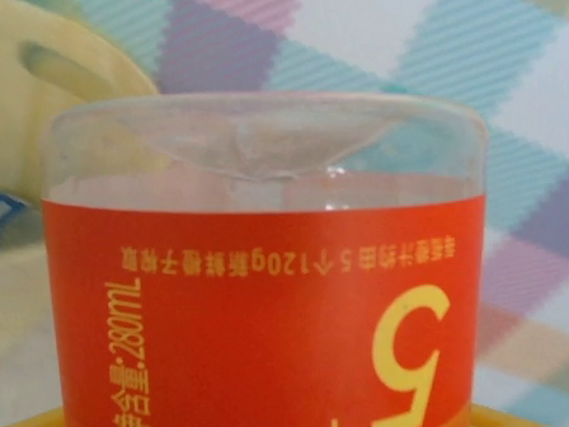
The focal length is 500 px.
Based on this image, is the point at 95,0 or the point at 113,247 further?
the point at 95,0

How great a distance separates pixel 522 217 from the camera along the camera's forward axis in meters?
0.46

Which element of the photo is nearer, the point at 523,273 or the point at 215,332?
the point at 215,332

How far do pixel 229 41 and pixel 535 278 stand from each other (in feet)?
1.22

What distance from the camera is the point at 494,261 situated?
1.627ft

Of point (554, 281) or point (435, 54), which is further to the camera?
point (554, 281)

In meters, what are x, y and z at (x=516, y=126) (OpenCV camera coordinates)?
(0.186, -0.069, 0.409)

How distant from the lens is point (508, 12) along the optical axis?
1.177 feet

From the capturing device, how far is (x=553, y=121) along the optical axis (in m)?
0.40

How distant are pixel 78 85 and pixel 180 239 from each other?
37.8 centimetres

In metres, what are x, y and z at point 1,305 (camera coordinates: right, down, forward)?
(-0.127, 0.041, 0.215)

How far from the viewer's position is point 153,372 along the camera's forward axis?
1.96 inches

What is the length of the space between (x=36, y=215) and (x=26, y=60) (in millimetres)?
122

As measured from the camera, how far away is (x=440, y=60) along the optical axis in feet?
1.26

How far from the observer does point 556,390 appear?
0.61m

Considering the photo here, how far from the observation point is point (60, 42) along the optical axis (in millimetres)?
368

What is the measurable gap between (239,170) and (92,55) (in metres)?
0.36

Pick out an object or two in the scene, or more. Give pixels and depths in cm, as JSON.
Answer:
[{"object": "orange-labelled bottle", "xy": [267, 313], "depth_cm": 4.8}]
